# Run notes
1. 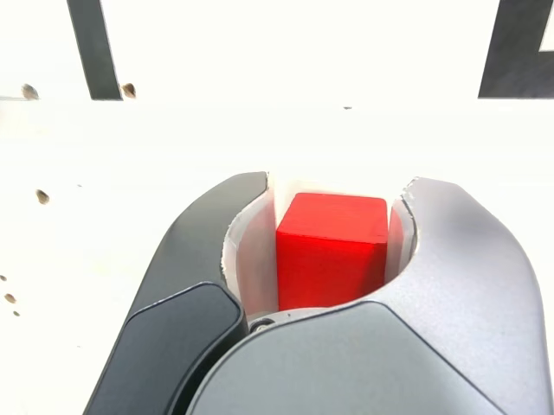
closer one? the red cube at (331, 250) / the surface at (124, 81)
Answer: The red cube at (331, 250).
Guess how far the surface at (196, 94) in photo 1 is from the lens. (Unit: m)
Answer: 0.166 m.
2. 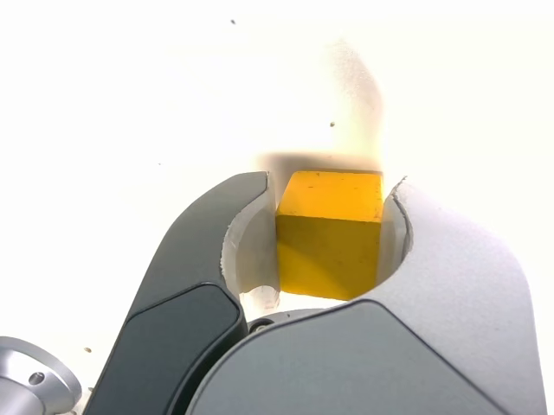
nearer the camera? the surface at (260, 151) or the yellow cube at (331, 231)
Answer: The yellow cube at (331, 231).
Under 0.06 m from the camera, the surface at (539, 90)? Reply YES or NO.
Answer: NO.
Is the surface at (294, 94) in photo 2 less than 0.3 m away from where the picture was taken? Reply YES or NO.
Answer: YES.
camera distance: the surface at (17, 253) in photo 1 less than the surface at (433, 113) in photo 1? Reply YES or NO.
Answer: NO.
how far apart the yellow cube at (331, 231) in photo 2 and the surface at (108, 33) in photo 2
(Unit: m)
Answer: 0.135 m.
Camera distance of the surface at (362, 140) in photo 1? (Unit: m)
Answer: 0.155 m.
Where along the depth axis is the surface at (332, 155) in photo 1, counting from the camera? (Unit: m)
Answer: 0.162 m.
